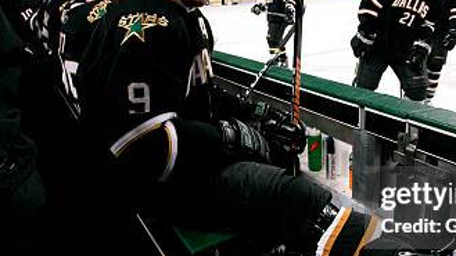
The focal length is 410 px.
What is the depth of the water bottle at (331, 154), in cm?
276.2
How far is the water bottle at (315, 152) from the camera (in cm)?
282.0
